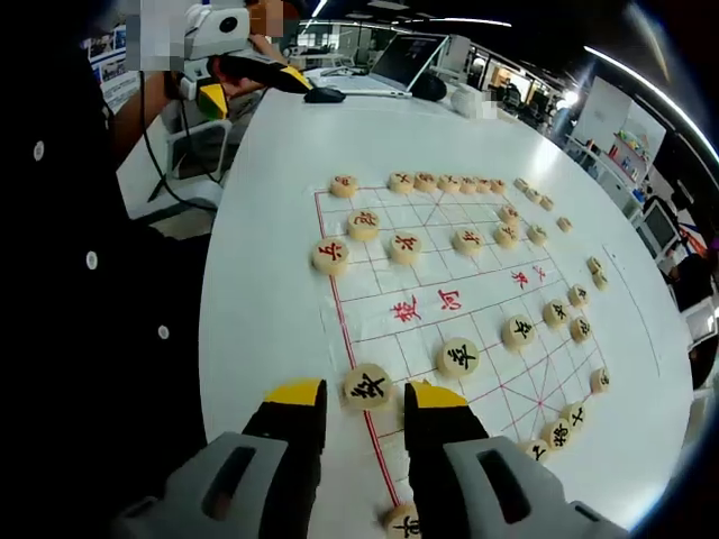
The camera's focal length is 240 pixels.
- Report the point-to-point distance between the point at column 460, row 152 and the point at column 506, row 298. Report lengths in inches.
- 11.2 in.
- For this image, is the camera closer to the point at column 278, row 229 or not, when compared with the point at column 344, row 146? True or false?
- True.
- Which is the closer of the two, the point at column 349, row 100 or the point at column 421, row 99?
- The point at column 349, row 100.
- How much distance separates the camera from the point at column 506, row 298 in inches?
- 6.9 in.
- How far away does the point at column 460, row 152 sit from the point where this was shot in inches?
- 13.5 in.
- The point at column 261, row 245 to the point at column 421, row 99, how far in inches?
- 28.1 in.
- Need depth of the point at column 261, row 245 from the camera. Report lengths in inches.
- 7.1 in.
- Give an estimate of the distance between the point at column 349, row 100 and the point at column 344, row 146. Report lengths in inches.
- 12.2 in.
